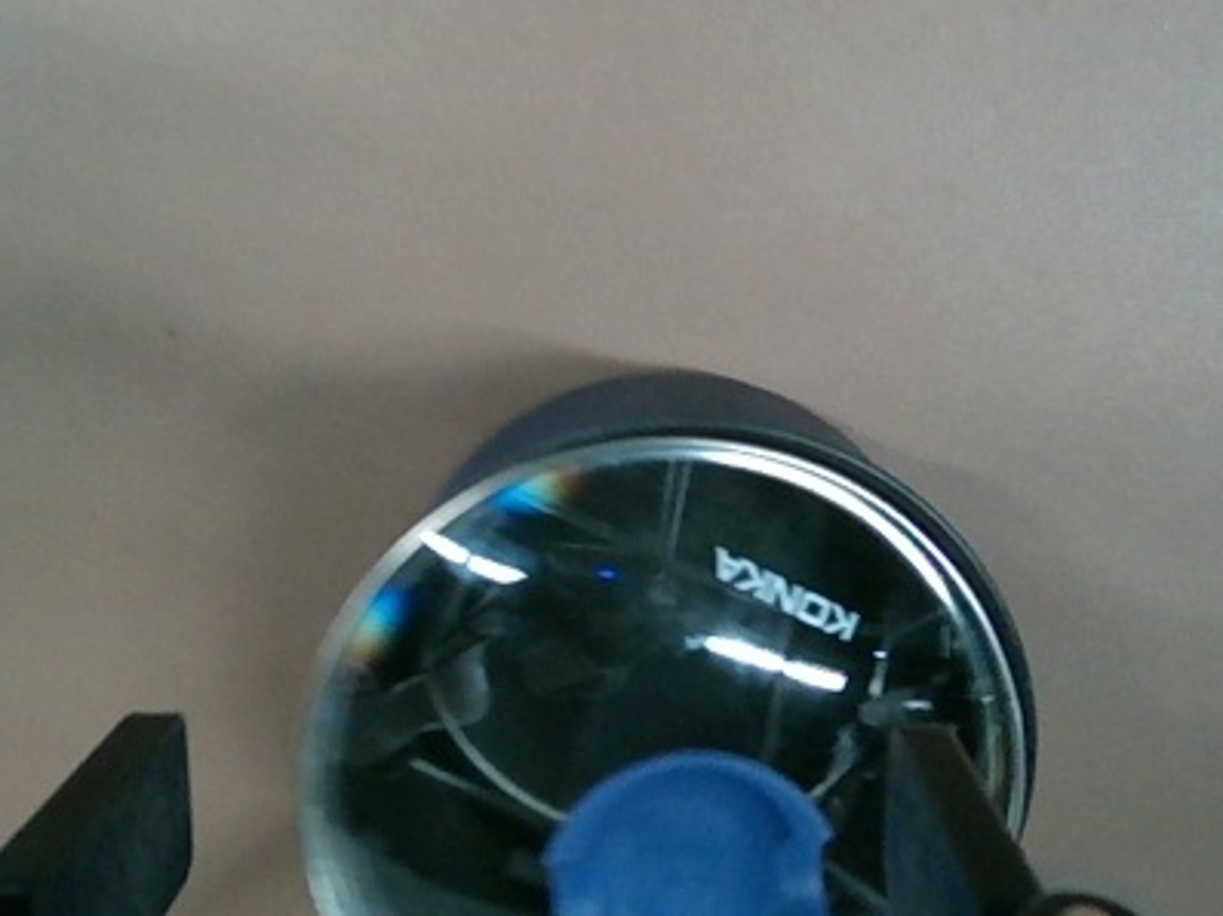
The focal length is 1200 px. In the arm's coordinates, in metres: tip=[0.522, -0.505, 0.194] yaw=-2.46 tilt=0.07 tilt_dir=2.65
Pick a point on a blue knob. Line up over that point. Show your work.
Blue knob: pixel (689, 899)
Where the gripper would land: (563, 456)
Gap right in the image ~ 0.026 m
Gap up in the image ~ -0.058 m
Image right, in the arm's axes = (cos(yaw), sin(yaw)) = (cos(-2.46), sin(-2.46)) = (-0.777, -0.630)
Image up, in the arm's axes = (-sin(yaw), cos(yaw)) = (0.630, -0.777)
Move = gap right * image right + gap up * image up = 0.026 * (-0.777, -0.630) + (-0.058) * (0.630, -0.777) = (-0.057, 0.029) m
Target = tip + move = (0.522, -0.505) + (-0.057, 0.029) = (0.465, -0.476) m
Distance to move = sqrt((-0.057)**2 + 0.029**2) = 0.064 m
Lined up already (within 0.02 m)? 0.064 >= 0.02, so no
